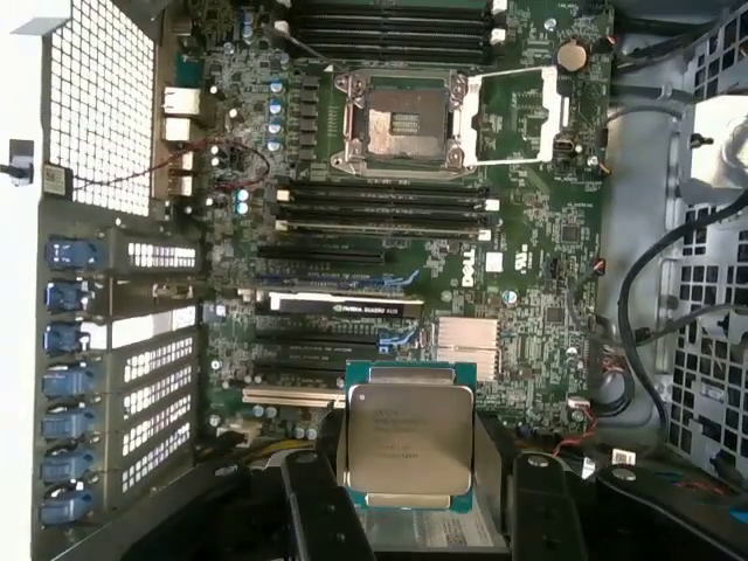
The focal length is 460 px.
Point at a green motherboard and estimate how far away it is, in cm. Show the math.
Location: (418, 224)
Endpoints: (203, 219), (600, 219)
Size in pixels = 600 - 203 = 397 px
Physical size ~ 28.4 cm
Depth = focal length * physical size / size in pixels = 460 * 28.4 / 397 = 32.9 cm
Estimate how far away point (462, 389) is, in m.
0.159
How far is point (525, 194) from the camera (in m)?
0.328
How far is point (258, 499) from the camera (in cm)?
10.1
